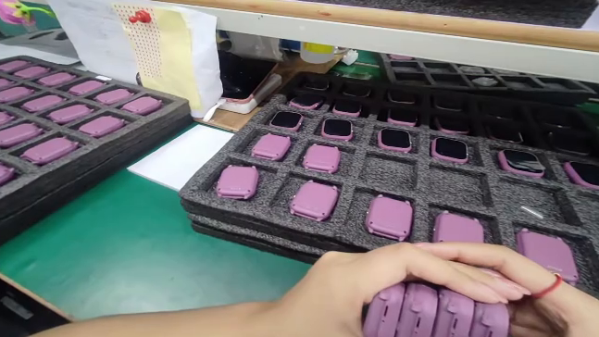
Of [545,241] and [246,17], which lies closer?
[545,241]

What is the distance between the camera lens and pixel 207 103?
0.423m

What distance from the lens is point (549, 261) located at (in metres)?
0.249

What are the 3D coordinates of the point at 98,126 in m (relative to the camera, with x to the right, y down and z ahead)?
(-0.262, -0.073, 0.374)

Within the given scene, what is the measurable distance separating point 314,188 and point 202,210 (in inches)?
4.38

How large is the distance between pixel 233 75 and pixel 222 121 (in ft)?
0.331

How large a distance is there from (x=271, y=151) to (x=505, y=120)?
323mm

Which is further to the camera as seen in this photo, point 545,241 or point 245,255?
point 245,255

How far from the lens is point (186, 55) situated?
36.0 centimetres

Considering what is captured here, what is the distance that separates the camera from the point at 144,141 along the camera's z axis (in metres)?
0.408

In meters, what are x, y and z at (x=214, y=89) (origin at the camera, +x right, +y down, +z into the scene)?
(-0.122, -0.150, 0.402)

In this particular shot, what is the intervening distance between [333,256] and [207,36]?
33.3 centimetres

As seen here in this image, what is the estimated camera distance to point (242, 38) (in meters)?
0.590

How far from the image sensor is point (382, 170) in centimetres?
33.6

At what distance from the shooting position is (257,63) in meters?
0.487

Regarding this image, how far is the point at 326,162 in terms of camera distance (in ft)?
1.058

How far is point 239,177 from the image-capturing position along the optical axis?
0.303 metres

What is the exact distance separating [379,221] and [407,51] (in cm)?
21.5

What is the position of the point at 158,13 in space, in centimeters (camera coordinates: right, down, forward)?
(-17.7, -25.6, 33.2)

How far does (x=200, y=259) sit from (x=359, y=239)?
16.6 centimetres
